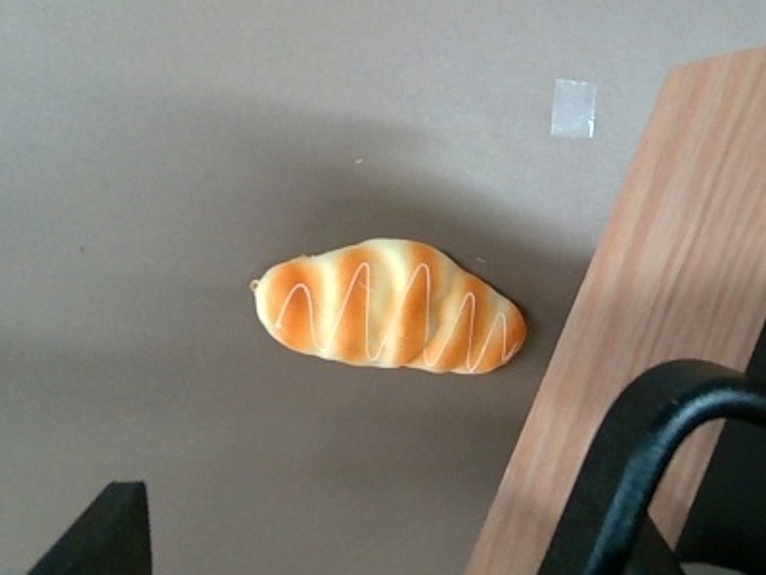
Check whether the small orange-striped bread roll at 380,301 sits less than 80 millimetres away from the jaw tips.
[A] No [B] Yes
A
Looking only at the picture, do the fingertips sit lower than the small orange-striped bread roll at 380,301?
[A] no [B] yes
B
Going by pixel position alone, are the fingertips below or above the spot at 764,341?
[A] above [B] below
B
